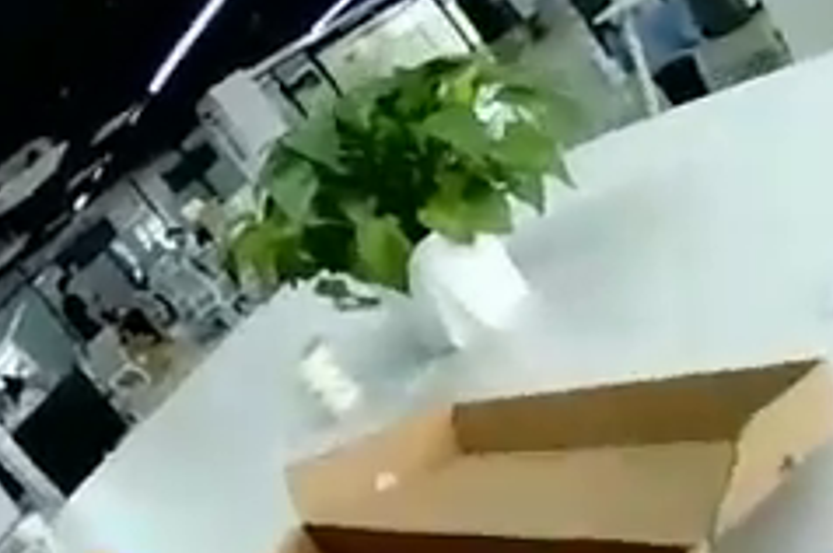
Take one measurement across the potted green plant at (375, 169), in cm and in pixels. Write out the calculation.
Actual size ≈ 22.5 cm
Endpoints: (288, 137), (508, 219)
Apparent size = √((508 - 288)² + (219 - 137)²) = 235 px
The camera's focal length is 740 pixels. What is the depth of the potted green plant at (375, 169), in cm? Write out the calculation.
Distance from the camera = focal length · actual size / apparent size = 740 · 22.5 / 235 = 70.9 cm
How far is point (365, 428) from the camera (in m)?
0.793
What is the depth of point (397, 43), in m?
5.873
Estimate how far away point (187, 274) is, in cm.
614.9
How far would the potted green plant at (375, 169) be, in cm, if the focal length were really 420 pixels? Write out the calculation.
Distance from the camera = focal length · actual size / apparent size = 420 · 22.5 / 235 = 40.2 cm
